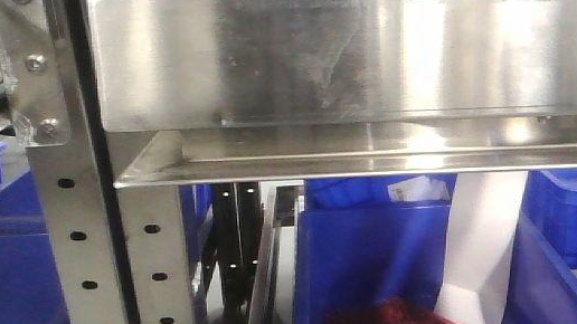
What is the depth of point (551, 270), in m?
0.734
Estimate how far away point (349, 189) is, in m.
0.939
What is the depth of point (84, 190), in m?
0.435
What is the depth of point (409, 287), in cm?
93.2
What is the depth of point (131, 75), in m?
0.272
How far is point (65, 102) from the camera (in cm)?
40.3
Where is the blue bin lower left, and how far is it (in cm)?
(20, 296), 89.4 cm
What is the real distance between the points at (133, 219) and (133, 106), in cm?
21.0
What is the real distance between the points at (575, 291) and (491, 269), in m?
0.210
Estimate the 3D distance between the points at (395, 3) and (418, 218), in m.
0.668
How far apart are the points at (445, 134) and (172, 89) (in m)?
0.154
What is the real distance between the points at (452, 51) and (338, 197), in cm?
68.7
